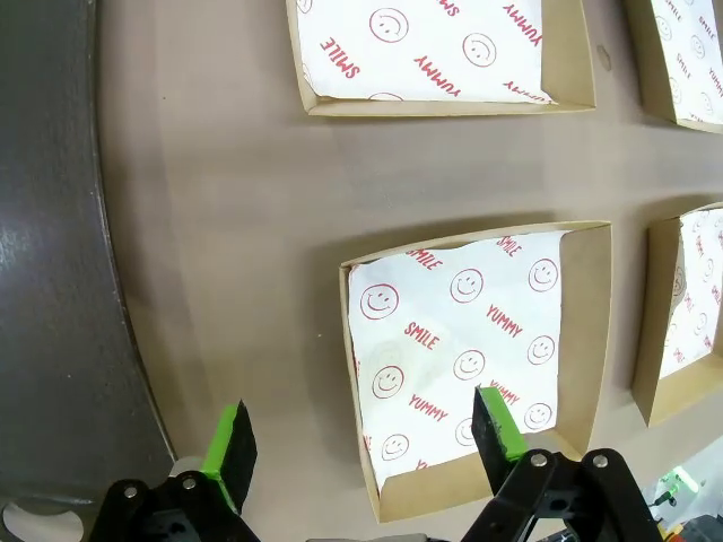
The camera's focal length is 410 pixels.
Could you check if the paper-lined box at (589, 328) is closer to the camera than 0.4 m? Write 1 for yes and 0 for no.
1
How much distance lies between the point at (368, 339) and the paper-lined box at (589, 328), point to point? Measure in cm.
12.0 cm
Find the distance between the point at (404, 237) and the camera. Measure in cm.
18.6 cm
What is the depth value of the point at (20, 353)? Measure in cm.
16.2 cm
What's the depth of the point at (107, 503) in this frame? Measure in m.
0.075 m
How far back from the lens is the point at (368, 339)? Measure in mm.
184 mm
